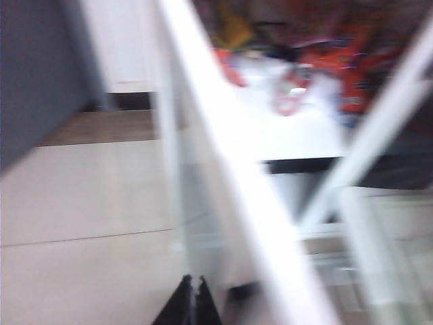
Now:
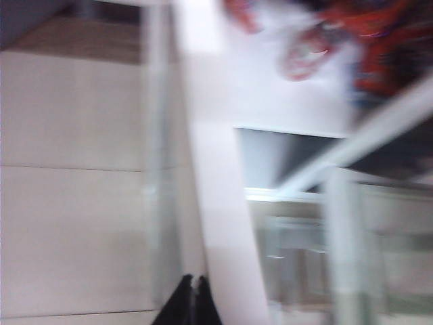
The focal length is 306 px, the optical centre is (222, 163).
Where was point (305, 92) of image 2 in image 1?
[297, 123]
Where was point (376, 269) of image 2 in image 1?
[407, 275]
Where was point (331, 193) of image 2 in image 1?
[345, 211]
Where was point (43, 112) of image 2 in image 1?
[76, 191]
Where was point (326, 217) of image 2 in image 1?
[345, 232]
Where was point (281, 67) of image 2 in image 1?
[272, 107]
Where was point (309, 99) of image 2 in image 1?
[302, 128]
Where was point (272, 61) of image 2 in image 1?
[264, 105]
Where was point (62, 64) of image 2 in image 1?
[90, 149]
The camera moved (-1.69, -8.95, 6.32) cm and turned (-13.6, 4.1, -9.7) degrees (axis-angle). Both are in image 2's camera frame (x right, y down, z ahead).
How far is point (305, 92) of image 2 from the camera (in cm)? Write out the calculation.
Match in image 1: (297, 123)
Lens distortion: small
Corrected for the turn = (297, 123) rotated by (13.6, -4.1, 9.7) degrees = (290, 59)
Parallax in y = 59 - 92 = -33 px
Pixels from centre = 59 - 163 = -104 px
Depth = (focal length · move down - pixels from centre · move ahead) / parallax = (306 · (-8.95) - (-104) · 6.32) / (-33) = (-2738.7 - (-657.28)) / (-33) = -2081.42 / (-33) = 63.1 cm
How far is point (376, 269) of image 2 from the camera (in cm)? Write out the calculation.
Match in image 1: (407, 275)
Lens distortion: small
Corrected for the turn = (407, 275) rotated by (13.6, -4.1, 9.7) degrees = (355, 220)
Parallax in y = 220 - 269 = -49 px
Pixels from centre = 220 - 163 = 57 px
Depth = (focal length · move down - pixels from centre · move ahead) / parallax = (306 · (-8.95) - 57 · 6.32) / (-49) = (-2738.7 - 360.24) / (-49) = -3098.94 / (-49) = 63.2 cm
